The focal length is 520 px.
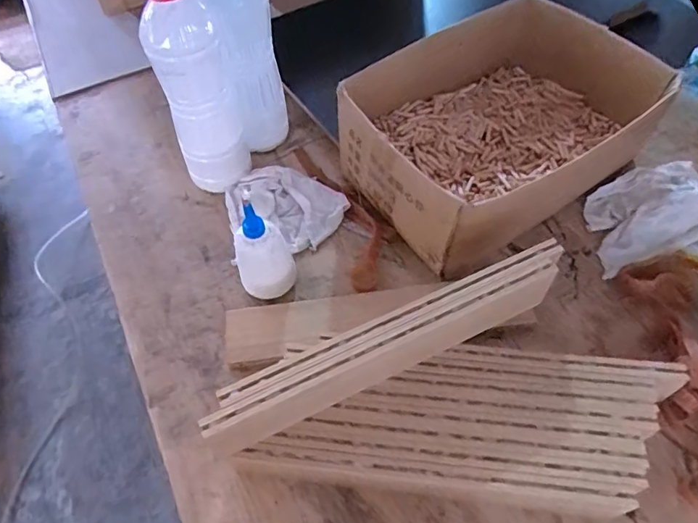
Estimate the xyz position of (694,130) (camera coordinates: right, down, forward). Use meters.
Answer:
(0.514, -0.199, 0.789)

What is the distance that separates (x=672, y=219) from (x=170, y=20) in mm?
633

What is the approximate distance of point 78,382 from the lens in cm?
138.8

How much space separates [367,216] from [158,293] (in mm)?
283

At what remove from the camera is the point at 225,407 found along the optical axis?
1.418 feet

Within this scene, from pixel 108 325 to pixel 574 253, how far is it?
1.33 meters

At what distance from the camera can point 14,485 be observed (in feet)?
4.20

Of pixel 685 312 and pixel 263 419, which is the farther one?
pixel 685 312

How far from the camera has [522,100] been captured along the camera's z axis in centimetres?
76.2

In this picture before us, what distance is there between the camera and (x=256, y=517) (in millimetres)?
508

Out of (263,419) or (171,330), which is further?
(171,330)

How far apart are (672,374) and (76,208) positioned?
5.863 feet

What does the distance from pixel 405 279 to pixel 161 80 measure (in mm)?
374

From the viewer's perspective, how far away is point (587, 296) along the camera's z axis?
631mm

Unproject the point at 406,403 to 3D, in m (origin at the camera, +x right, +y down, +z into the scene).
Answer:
(0.052, 0.130, 0.498)

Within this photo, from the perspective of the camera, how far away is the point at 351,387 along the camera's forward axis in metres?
0.50

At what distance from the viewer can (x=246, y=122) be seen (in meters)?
0.66

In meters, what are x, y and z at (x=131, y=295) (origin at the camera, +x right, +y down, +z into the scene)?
(-0.268, 0.041, 0.630)

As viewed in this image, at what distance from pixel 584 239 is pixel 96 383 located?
4.124ft

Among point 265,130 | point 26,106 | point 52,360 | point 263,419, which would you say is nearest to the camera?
point 263,419

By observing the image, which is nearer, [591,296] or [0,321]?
[591,296]

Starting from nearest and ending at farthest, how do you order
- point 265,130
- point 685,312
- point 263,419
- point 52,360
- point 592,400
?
point 263,419 < point 592,400 < point 685,312 < point 265,130 < point 52,360

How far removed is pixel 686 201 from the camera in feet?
2.16
